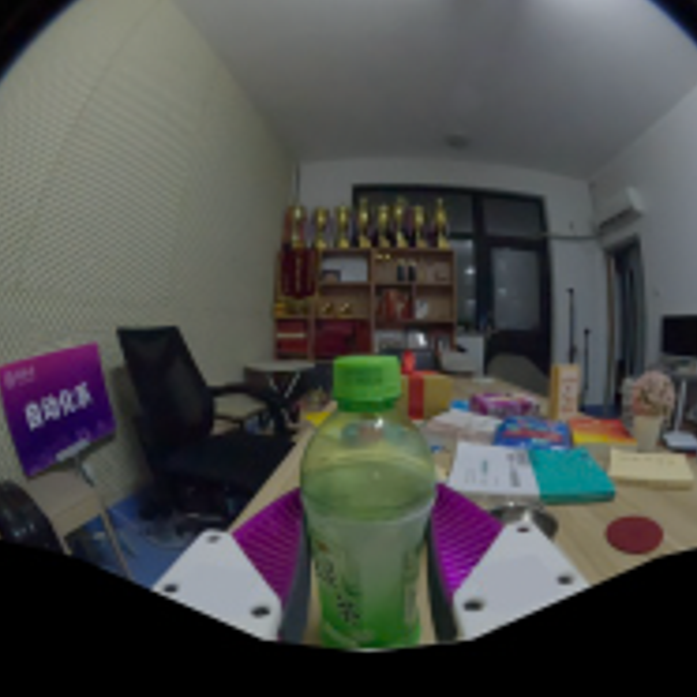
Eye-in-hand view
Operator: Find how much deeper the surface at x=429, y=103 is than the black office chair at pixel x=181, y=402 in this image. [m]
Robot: 0.99
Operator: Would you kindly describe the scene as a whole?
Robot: This looks like an office or meeting room with a long wooden table covered in books, papers and small items. A gripper with purple fingers is around a drink bottle in the foreground. Chairs stand to the left, and a shelving unit and dark-framed glass doors are at the back.
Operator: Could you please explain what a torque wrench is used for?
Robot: It is used to tighten bolts or nuts to a chosen torque.
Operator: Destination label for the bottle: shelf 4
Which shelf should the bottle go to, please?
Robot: Shelf 4
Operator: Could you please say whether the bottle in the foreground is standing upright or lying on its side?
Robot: The bottle is standing upright.
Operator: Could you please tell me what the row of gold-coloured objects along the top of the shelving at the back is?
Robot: A row of trophies
